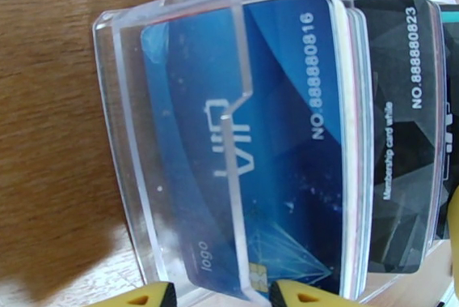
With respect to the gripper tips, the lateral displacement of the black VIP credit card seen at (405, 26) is 0.043 m to the right.
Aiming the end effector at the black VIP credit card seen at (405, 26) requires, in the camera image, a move up.
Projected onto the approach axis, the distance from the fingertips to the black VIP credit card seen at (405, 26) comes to 0.021 m.
